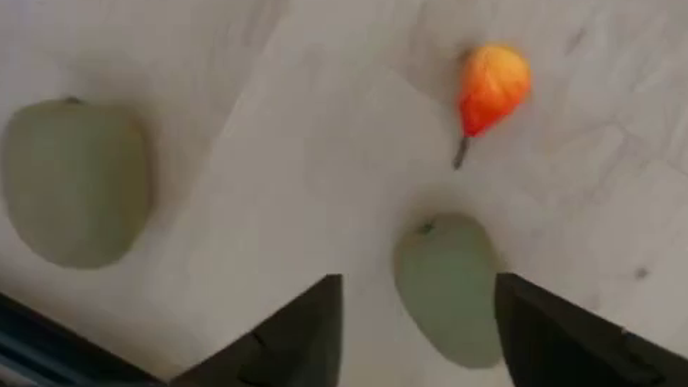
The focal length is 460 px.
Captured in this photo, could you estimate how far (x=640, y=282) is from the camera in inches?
8.18

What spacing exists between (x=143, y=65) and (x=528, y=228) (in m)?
0.187

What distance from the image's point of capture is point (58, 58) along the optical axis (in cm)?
21.2

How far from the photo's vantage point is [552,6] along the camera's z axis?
18.1 centimetres

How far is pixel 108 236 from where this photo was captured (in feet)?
0.649

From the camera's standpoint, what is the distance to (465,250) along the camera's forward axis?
0.178 meters

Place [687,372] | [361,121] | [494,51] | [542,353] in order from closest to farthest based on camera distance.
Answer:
[687,372]
[542,353]
[494,51]
[361,121]

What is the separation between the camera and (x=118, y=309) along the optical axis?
24.6 cm

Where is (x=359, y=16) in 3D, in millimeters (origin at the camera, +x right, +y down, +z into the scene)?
(7, -72, 191)

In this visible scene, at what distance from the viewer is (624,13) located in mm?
178

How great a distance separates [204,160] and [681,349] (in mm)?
251

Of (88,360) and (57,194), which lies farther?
(88,360)

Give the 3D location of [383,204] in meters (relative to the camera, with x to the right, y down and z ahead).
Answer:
(0.019, 0.005, 0.213)

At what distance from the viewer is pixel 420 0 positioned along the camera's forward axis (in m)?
0.187

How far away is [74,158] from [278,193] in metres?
0.082

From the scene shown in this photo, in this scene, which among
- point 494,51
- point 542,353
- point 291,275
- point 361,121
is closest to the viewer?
point 542,353

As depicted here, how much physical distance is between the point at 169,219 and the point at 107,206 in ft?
0.126

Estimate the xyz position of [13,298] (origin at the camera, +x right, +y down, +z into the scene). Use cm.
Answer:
(-17.6, 5.6, 25.2)

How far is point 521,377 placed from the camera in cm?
8.8

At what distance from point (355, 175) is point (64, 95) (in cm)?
13.6

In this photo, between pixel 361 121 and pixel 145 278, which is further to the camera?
pixel 145 278

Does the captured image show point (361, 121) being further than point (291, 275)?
No
